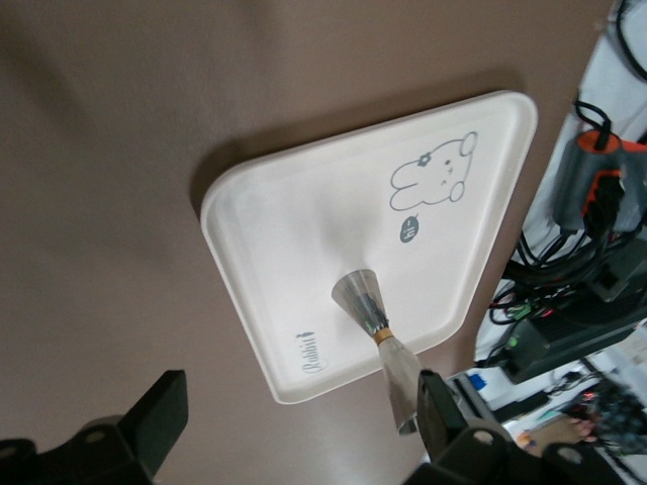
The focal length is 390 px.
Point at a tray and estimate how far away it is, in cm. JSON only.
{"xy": [273, 221], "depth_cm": 23.9}
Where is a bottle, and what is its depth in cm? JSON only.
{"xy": [377, 328], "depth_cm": 28.7}
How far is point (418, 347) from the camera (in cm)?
45.0
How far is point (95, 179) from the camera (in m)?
0.18
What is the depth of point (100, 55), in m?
0.15
